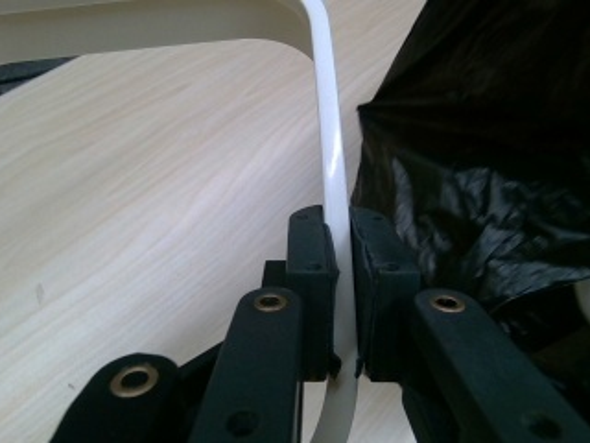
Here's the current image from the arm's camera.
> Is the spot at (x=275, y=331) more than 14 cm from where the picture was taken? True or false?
False.
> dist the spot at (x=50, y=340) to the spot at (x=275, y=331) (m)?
0.313 m.
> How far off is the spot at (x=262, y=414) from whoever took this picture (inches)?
1.9 in.
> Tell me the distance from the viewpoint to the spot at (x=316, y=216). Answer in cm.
10.7 cm.
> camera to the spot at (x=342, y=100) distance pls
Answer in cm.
44.4 cm.
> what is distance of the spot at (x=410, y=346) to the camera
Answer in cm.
7.6 cm.
